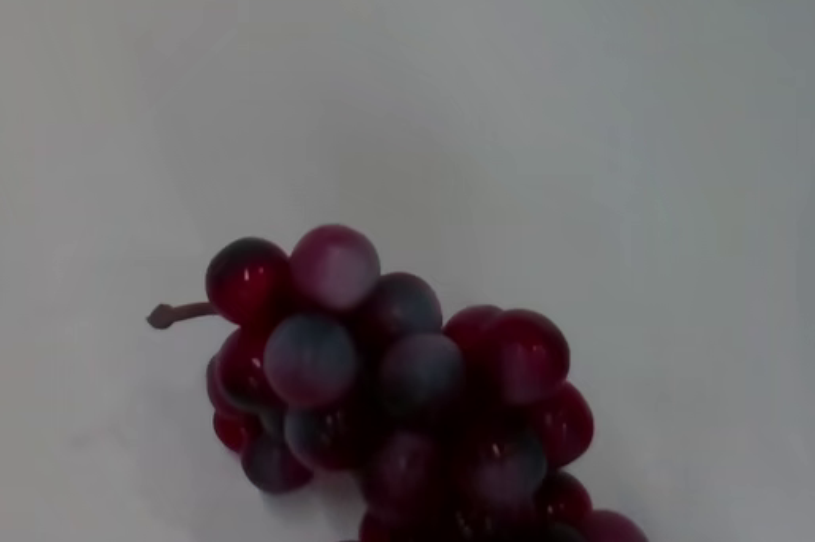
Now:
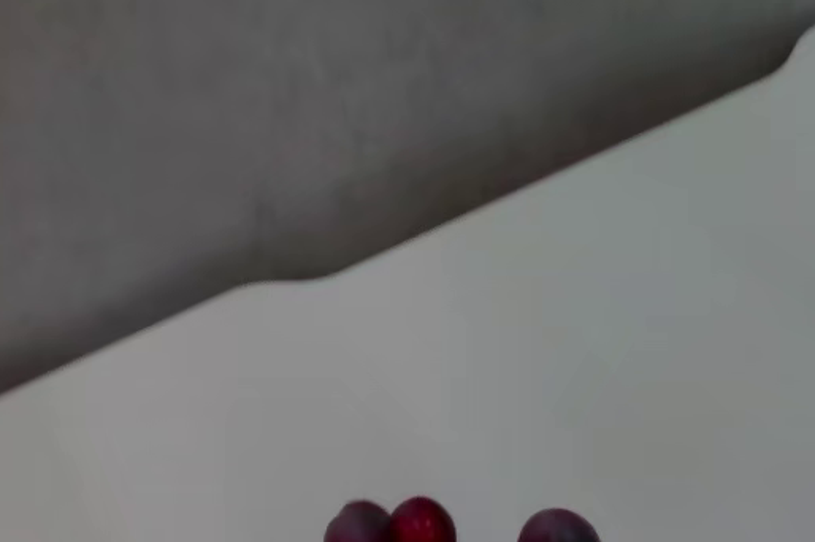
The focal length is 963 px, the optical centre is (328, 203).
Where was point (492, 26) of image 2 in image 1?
out of view
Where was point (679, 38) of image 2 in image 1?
out of view
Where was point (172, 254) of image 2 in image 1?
out of view
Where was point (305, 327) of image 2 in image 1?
out of view
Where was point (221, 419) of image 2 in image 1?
out of view
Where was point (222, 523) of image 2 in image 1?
out of view
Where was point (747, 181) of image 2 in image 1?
out of view
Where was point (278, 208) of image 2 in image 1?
out of view
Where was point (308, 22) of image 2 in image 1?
out of view
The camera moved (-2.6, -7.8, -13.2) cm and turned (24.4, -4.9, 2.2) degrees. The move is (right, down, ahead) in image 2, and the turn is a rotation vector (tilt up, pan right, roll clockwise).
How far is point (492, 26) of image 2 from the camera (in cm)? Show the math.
Match in image 1: out of view, so can't triangulate
Depth ≈ 58.5 cm
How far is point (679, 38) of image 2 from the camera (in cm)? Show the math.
Match in image 1: out of view, so can't triangulate
Depth ≈ 64.2 cm
